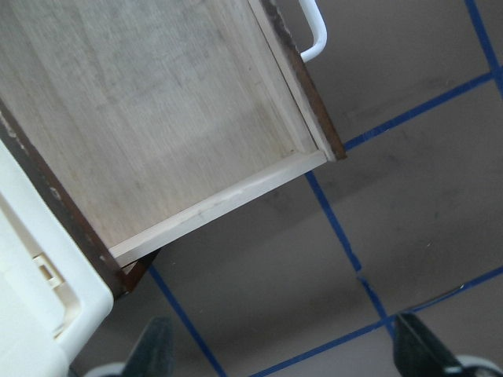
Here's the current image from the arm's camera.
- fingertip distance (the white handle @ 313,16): 224mm
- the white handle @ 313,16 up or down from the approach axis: up
